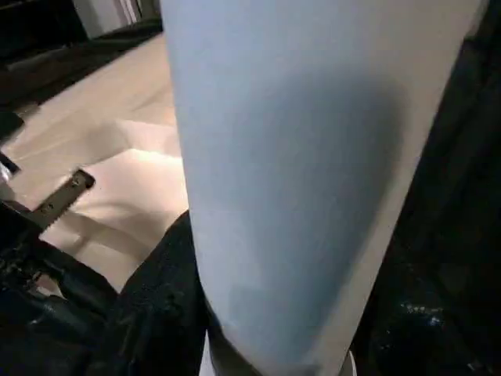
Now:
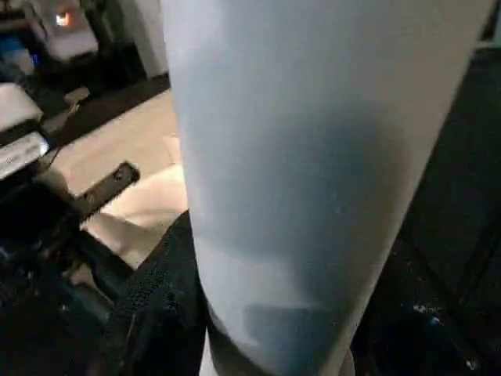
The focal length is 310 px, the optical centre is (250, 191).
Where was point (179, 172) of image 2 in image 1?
[131, 161]
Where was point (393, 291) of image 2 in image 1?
on the gripper
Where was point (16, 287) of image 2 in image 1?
out of view
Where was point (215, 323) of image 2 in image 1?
on the gripper
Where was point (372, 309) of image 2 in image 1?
on the gripper
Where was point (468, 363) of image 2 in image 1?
on the gripper
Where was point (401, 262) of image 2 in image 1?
on the gripper
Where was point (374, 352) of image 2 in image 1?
on the gripper
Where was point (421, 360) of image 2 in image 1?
on the gripper
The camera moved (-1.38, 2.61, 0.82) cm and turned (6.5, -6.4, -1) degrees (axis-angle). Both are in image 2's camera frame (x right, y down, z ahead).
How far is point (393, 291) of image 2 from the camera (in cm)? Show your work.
Same point in image 1: it moves with the camera, so can't triangulate
Depth by eye: about 6.9 cm
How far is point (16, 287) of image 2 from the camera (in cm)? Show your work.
Same point in image 1: out of view, so can't triangulate
Depth by eye: about 16.7 cm
